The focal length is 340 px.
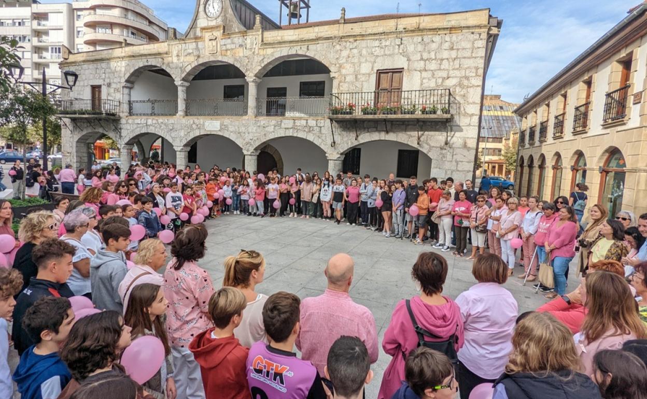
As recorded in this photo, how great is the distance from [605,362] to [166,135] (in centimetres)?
1940

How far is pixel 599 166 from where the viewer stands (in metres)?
11.8

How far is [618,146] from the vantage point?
10.7 m

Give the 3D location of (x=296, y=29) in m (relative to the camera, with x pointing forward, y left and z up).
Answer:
(14.83, 1.18, 7.33)

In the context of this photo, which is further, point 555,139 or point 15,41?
point 555,139

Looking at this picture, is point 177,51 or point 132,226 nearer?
point 132,226

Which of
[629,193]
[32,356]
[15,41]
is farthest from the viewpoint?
[629,193]

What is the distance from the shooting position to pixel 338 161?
15023 mm

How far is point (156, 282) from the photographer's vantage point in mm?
2889

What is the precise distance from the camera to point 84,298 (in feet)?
9.09

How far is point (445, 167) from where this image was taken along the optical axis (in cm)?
1327

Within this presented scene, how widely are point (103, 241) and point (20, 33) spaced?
6946 cm

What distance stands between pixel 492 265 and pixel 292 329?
1.71 metres

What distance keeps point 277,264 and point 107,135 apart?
1819cm

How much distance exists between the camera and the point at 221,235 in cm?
948

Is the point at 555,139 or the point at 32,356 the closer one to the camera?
the point at 32,356

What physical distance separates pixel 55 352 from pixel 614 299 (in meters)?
3.43

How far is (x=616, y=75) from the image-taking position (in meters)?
11.4

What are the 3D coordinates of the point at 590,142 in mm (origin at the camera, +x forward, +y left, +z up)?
(12609, -9815, 2085)

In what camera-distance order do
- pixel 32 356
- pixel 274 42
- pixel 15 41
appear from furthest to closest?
pixel 274 42
pixel 15 41
pixel 32 356

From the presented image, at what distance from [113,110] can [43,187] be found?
26.8 ft

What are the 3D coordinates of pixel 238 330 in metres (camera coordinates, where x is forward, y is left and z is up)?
(2.54, 0.63, -0.97)

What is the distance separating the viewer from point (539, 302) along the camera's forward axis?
18.9 feet
